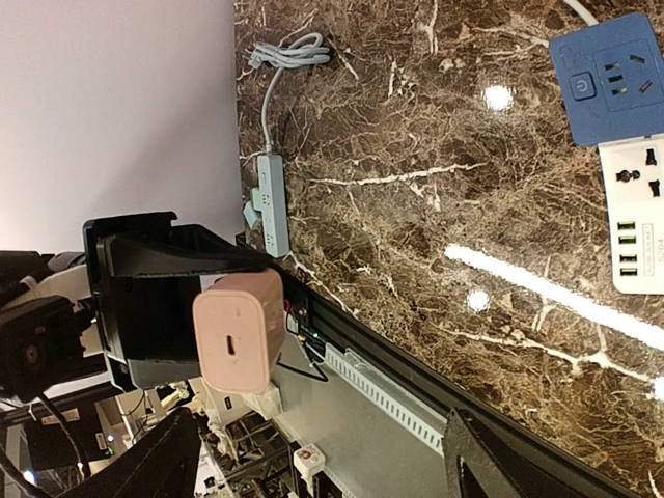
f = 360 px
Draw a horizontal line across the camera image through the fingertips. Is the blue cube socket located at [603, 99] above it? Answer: Yes
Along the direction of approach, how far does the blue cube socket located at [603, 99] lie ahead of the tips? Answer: Approximately 82 millimetres
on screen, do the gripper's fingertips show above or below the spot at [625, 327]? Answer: Below
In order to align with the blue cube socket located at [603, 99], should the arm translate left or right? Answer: Right
